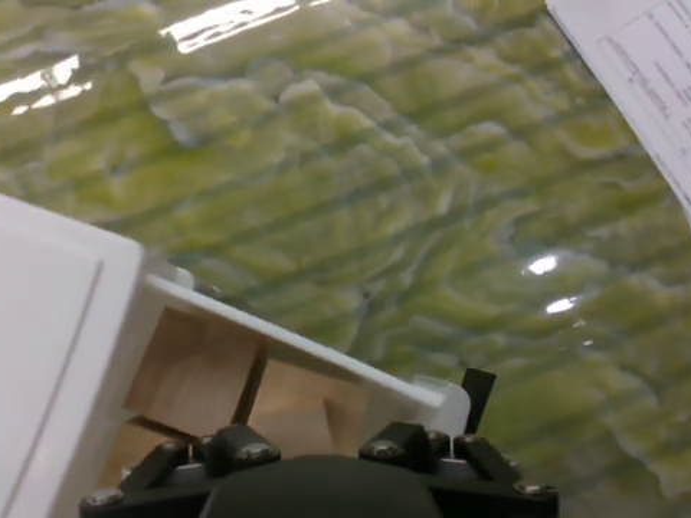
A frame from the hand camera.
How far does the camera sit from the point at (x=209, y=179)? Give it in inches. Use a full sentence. The range from the camera to the point at (x=209, y=179) is 18.2 in.
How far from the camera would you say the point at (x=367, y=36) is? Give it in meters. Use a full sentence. The camera sees the point at (x=367, y=36) at a depth of 0.481 m.
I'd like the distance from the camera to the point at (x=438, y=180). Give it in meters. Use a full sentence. From the viewpoint of this photo, the point at (x=438, y=180) is 0.467 m away.
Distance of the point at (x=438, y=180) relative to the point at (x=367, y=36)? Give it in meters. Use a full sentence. Taking depth into account, the point at (x=367, y=36) and the point at (x=438, y=180) are 0.120 m apart.
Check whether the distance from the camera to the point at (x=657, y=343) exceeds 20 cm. yes
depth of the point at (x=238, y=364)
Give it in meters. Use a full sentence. The camera sees the point at (x=238, y=364) at a depth of 0.290 m.
